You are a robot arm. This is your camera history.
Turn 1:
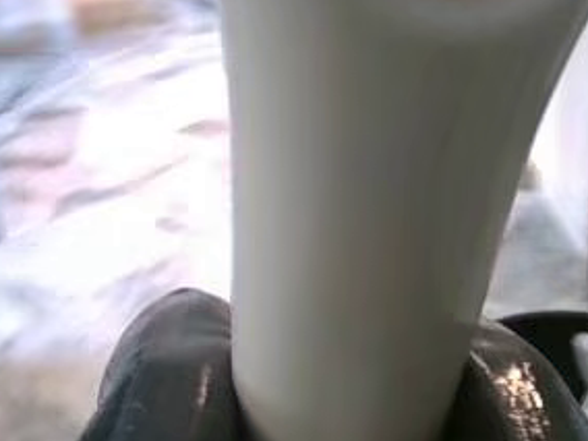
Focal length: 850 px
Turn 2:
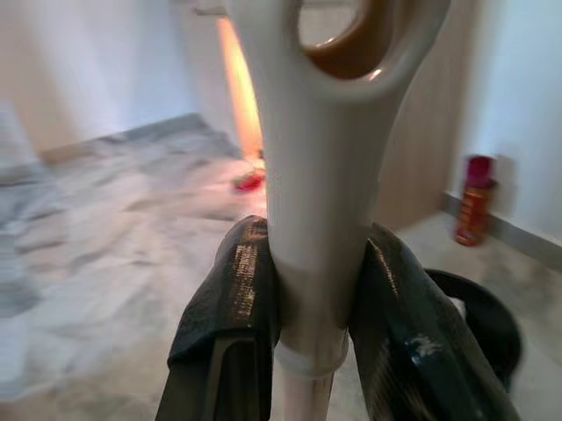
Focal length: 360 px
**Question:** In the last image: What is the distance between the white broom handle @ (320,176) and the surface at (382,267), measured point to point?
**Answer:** Roughly 0.024 m.

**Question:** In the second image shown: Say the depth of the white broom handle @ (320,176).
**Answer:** 0.058 m, roughly.

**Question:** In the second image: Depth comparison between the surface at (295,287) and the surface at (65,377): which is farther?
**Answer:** The surface at (65,377), by depth.

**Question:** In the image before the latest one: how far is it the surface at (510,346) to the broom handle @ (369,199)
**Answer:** They're about 0.034 m apart.

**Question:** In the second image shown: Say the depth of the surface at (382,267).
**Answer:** That's 0.070 m.

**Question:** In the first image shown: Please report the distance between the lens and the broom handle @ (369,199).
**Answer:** Roughly 0.060 m.

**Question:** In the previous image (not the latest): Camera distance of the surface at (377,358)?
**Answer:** Roughly 0.066 m.

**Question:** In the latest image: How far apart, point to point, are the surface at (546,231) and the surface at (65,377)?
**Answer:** 1.402 m

